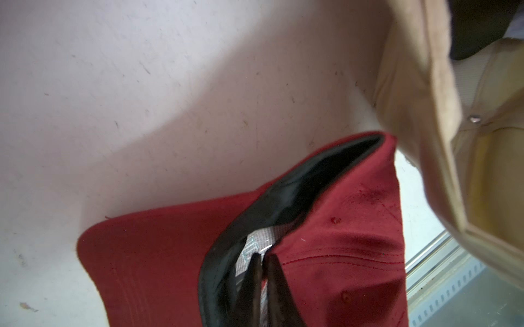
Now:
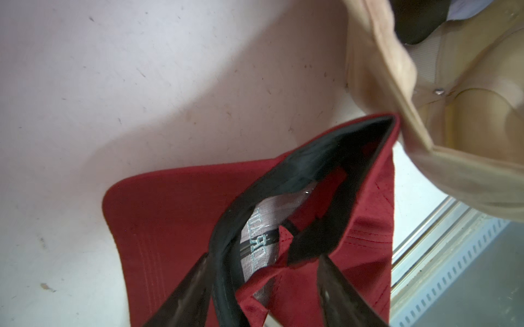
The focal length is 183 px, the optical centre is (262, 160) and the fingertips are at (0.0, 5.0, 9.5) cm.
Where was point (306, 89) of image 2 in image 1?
[333, 99]
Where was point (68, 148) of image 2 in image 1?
[52, 154]
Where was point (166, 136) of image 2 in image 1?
[172, 144]
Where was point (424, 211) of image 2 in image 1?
[433, 231]
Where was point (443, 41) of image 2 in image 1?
[492, 60]
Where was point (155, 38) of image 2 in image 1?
[164, 26]
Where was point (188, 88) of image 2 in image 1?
[200, 89]
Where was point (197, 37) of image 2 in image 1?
[215, 29]
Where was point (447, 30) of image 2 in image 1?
[499, 49]
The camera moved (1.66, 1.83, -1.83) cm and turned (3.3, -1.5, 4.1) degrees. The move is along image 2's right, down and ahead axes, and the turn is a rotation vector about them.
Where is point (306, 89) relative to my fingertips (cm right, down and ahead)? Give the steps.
Match in image 1: (333, 99)
Lens distortion: small
With the camera's turn undone = (333, 99) rotated by (-3.3, 1.5, -4.1) degrees = (333, 105)
Parallax in x = 333 − 306 = 27 px
Pixels from centre = 333 − 262 = 71 px
Depth = (focal length × move right − pixels from centre × move ahead) / parallax = (183 × 1.66 − 71 × (-1.83)) / 27 = (303.78 − (-129.93)) / 27 = 433.71 / 27 = 16.1 cm
Right of the camera ≈ 3.8 cm
Down from the camera ≈ -5.9 cm
Offset = (right, down, depth) − fingertips = (3.8, -5.9, 16.1) − (0.0, 5.0, 9.5) = (3.8, -10.9, 6.6) cm
Between the fingers? no
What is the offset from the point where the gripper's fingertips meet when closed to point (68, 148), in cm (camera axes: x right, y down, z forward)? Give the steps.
Match in image 1: (52, 154)
Lens distortion: small
With the camera's turn undone = (52, 154) rotated by (-3.3, 1.5, -4.1) degrees = (63, 179)
Parallax in y = 179 − 148 = 31 px
Pixels from centre = 179 − 160 = 19 px
Depth = (focal length × move down − pixels from centre × move ahead) / parallax = (183 × 1.83 − 19 × (-1.83)) / 31 = (334.89 − (-34.77)) / 31 = 369.66 / 31 = 11.9 cm
Right of the camera = (x − centre x) × depth / focal length = (68 − 262) × 11.9 / 183 = -12.6 cm
Down from the camera = (y − centre y) × depth / focal length = (148 − 160) × 11.9 / 183 = -0.8 cm
Offset = (right, down, depth) − fingertips = (-12.6, -0.8, 11.9) − (0.0, 5.0, 9.5) = (-12.6, -5.8, 2.4) cm
Between the fingers? no
